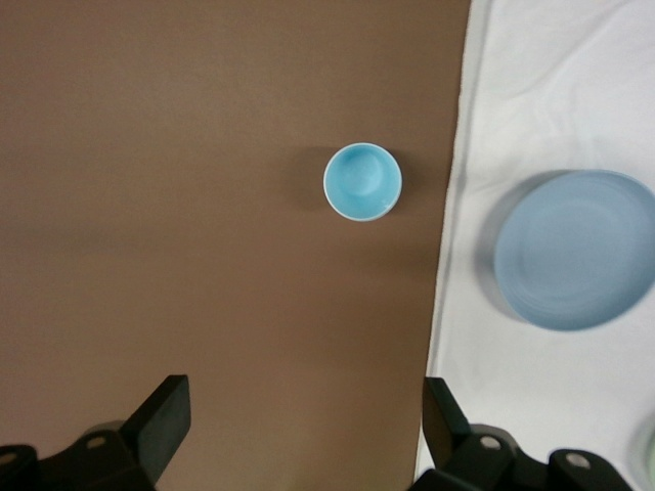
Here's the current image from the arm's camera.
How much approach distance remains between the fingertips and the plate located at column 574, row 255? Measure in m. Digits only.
0.319
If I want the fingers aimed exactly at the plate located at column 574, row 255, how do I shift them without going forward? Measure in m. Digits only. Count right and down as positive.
(0.307, -0.028)
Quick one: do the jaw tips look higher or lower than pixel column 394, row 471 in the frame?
higher
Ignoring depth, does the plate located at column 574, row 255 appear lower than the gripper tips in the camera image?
no
